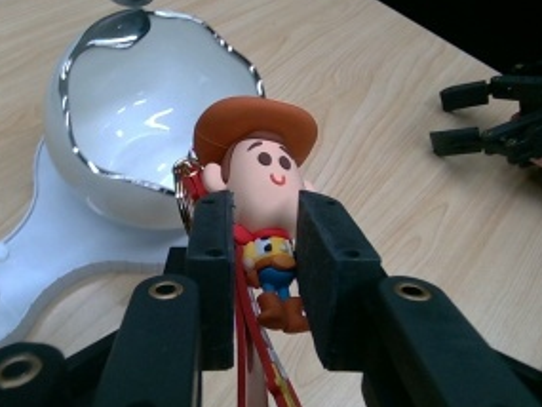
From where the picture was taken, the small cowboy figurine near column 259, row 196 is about 12.3 cm away.
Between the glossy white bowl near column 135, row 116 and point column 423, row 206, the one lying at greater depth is point column 423, row 206.
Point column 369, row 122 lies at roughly 40.1 cm from the camera.
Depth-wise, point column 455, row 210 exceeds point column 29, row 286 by 13.4 cm.
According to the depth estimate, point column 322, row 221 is 9.0 cm from the camera.
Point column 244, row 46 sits 42.1 cm from the camera.
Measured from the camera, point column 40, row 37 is 36.2 cm away.
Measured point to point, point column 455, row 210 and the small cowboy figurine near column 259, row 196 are 28.7 cm apart.
